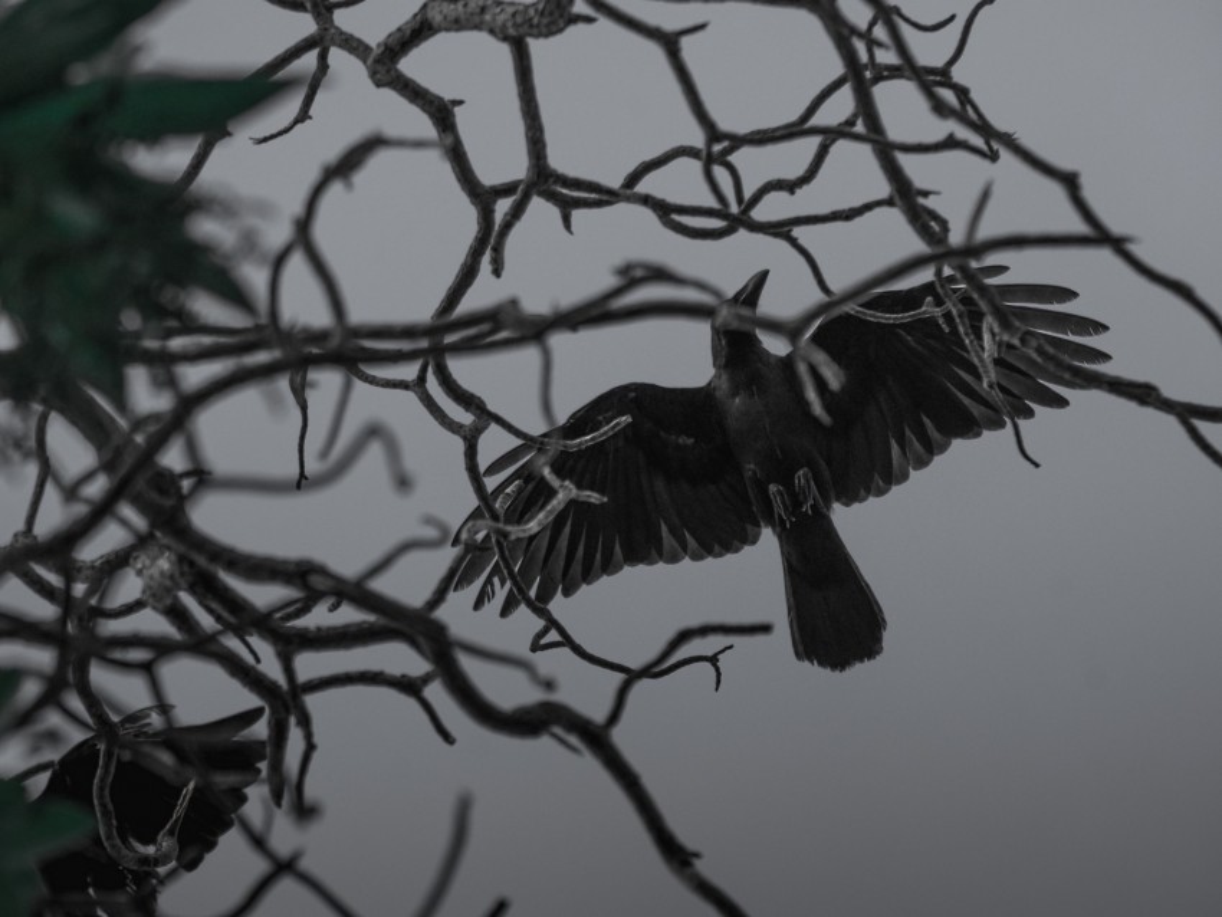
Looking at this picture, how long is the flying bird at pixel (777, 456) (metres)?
Roughly 0.78 meters.
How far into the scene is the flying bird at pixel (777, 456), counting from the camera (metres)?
Roughly 2.13 meters.
